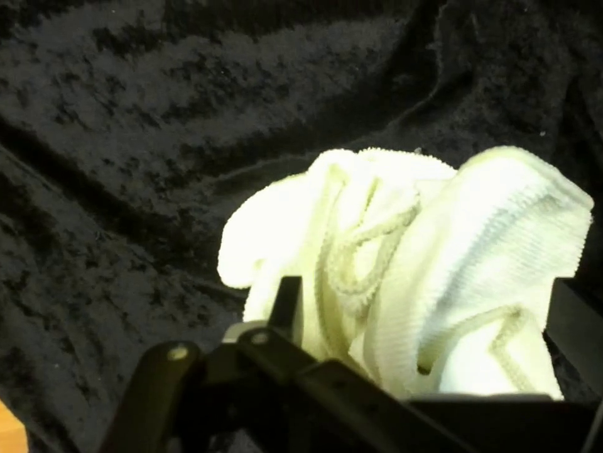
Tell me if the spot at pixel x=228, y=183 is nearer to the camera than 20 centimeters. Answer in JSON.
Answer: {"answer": false}
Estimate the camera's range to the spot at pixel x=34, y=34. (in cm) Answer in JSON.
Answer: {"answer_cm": 27.1}
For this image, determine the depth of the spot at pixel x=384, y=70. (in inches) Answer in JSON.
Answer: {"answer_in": 9.0}
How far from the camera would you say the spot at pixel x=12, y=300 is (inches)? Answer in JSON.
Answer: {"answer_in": 12.0}
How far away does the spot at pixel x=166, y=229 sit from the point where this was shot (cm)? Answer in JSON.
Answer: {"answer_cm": 27.2}
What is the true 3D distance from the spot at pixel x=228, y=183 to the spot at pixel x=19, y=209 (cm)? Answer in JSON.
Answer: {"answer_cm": 13.3}
